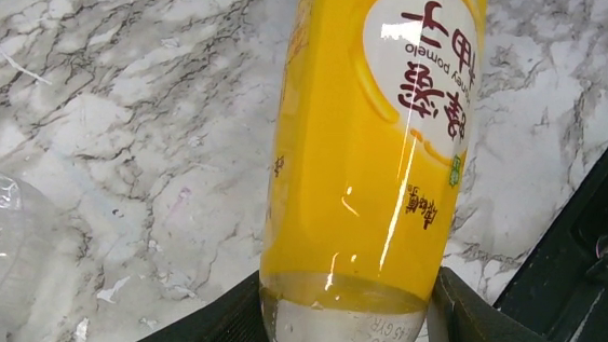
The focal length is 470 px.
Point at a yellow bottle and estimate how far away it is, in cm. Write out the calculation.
Pixel: (387, 42)
Endpoints: (270, 197), (449, 223)
Span in pixels = √((449 − 270)² + (223 − 197)²) = 181 px
True span ≈ 4.6 cm
Distance = focal length × true span ÷ span in pixels = 470 × 4.6 ÷ 181 = 11.9 cm
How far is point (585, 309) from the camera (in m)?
0.36
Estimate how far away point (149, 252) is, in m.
0.26
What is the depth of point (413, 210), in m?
0.11
